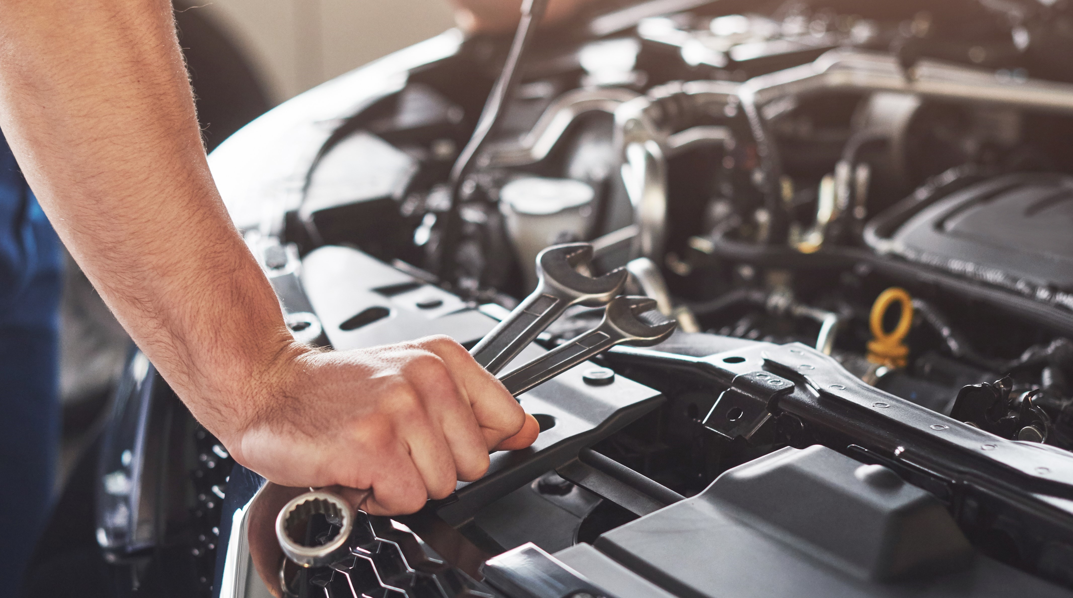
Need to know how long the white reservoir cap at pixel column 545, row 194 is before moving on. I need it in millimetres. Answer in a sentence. The object referred to as the white reservoir cap at pixel column 545, row 194 is roughly 63 mm long.
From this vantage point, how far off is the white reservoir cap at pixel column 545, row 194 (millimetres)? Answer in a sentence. The camera sees the white reservoir cap at pixel column 545, row 194 at a depth of 860 mm.
